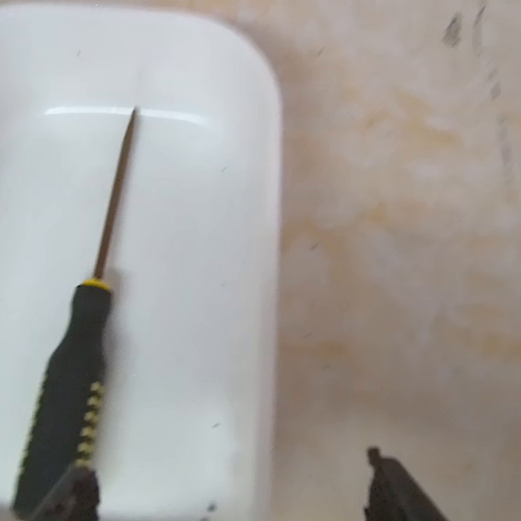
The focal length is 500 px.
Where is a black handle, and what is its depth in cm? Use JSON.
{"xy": [71, 392], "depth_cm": 21.2}
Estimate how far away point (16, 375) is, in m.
0.24
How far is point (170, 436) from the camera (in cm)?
22.5
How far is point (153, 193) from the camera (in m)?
0.27
